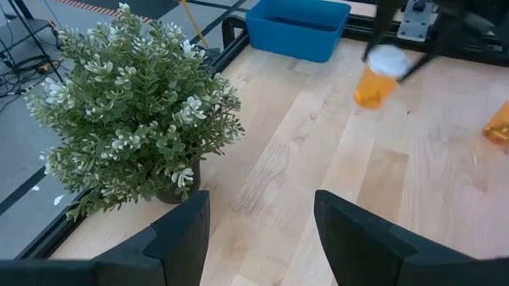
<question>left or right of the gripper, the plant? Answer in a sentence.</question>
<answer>Measured against the claw, the plant lies left.</answer>
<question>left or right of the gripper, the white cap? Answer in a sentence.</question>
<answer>Measured against the claw, the white cap lies right.</answer>
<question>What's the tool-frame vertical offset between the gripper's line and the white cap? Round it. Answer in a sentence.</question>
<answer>Viewed through the wrist-mounted camera, the white cap is displaced vertically from the gripper's boresight by 5cm up.</answer>
